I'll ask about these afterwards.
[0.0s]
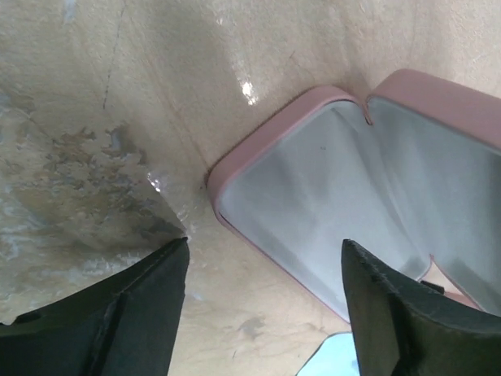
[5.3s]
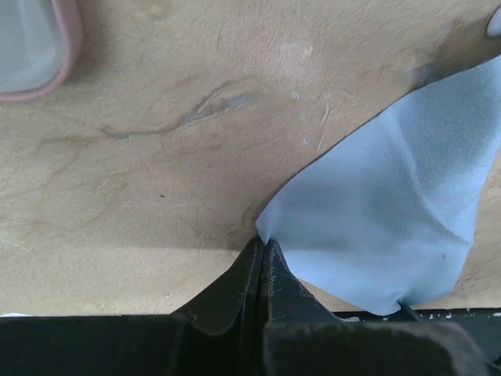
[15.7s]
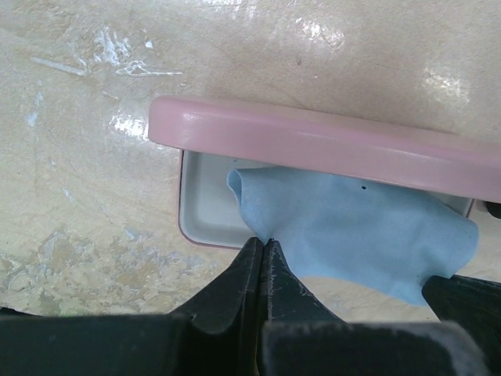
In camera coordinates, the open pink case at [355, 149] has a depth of eleven centimetres.
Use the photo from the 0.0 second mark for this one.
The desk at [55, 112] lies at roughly eleven centimetres from the camera.
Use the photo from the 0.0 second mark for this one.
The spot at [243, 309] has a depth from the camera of nineteen centimetres.
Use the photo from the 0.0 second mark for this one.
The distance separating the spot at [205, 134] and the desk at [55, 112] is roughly five centimetres.
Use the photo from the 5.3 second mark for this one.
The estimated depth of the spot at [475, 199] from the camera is thirteen centimetres.
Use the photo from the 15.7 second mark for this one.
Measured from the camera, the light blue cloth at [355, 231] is seventeen centimetres away.
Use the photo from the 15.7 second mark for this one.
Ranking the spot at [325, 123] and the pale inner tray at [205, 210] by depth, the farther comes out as the pale inner tray at [205, 210].
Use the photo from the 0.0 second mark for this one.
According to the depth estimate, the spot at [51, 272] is fourteen centimetres from the camera.
